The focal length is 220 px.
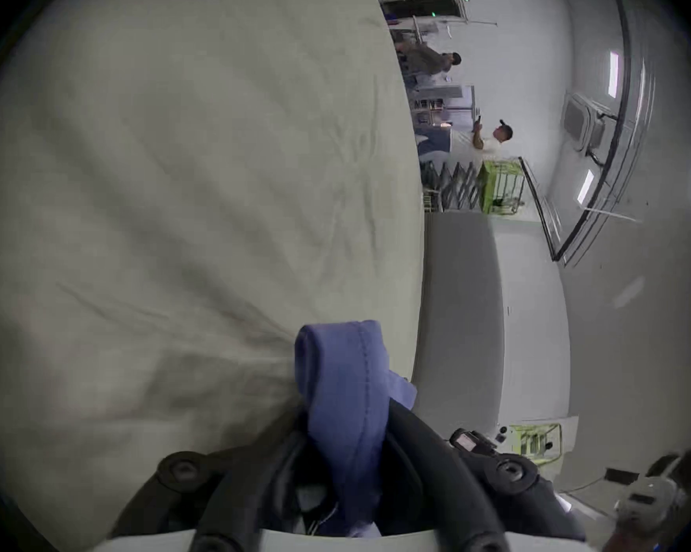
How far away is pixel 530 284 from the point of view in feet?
18.036

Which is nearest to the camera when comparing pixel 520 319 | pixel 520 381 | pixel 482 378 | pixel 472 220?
pixel 482 378

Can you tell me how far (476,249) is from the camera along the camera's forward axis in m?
1.318

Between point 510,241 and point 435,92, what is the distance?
5426mm

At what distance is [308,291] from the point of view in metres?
0.158

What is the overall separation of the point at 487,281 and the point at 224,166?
143.7cm

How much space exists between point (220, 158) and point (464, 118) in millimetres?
7807

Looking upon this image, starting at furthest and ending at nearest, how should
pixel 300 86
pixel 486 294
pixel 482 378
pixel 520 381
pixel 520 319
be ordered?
pixel 520 319
pixel 520 381
pixel 486 294
pixel 482 378
pixel 300 86

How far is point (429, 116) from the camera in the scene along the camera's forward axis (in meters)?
5.448

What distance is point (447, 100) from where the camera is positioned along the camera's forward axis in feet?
15.611

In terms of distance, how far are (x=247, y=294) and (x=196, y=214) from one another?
1.81 inches

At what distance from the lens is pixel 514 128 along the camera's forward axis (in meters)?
4.627

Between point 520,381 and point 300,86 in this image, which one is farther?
point 520,381

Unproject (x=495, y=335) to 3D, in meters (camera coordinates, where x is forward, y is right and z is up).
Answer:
(1.026, 0.824, -0.325)

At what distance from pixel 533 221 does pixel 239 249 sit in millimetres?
9432

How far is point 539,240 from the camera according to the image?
588.8 centimetres

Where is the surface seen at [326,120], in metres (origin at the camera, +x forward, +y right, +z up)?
(0.163, -0.016, 0.134)

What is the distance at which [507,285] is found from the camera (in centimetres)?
581.3

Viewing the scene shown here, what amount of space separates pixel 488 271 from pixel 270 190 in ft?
4.724

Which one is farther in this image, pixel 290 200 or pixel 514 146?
pixel 514 146

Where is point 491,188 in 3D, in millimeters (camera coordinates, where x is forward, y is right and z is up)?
(5573, 4426, 2682)

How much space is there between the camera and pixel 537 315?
4.977 metres

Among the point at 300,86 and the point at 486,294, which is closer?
the point at 300,86
